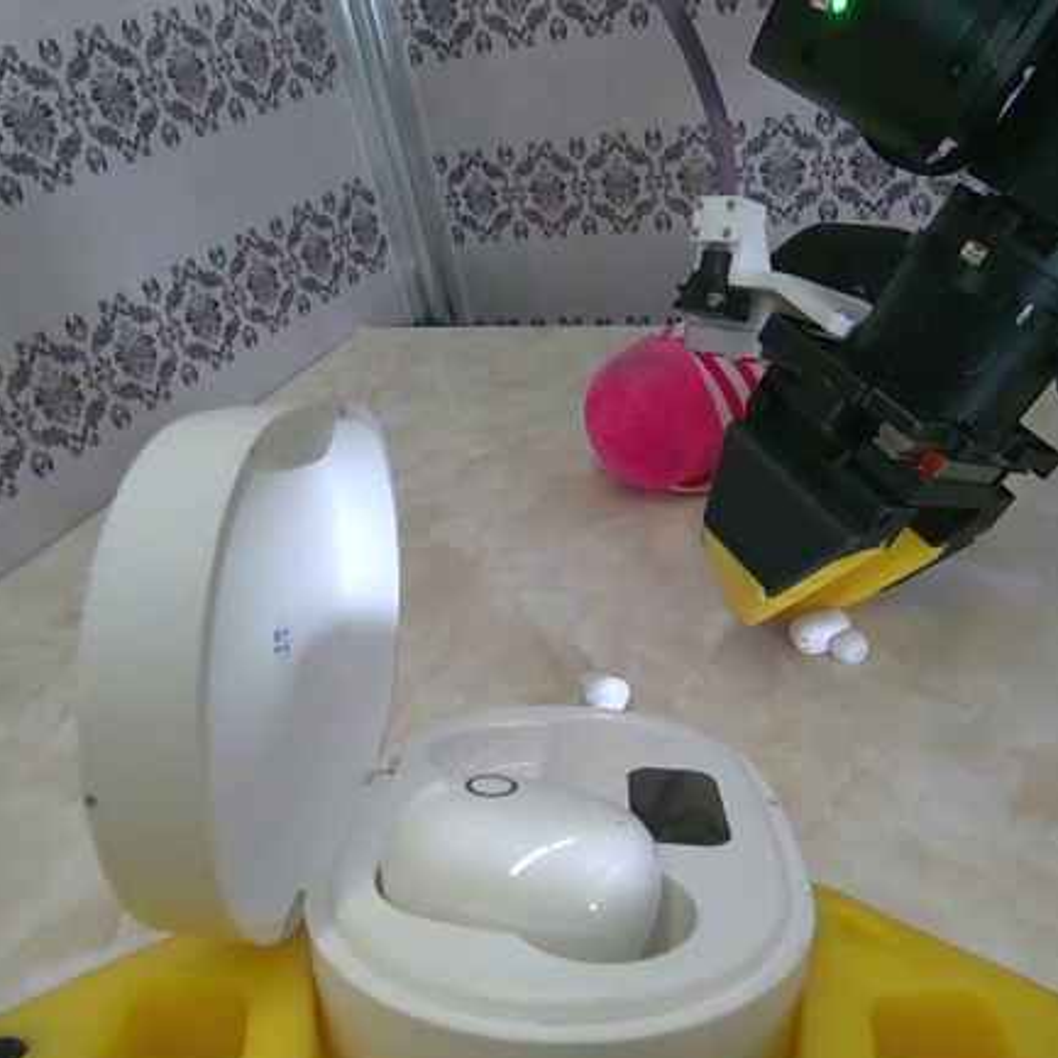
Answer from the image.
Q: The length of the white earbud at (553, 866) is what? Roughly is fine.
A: 0.02 meters
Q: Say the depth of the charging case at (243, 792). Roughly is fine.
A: 0.07 meters
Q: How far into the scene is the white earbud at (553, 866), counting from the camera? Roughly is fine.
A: 0.07 meters
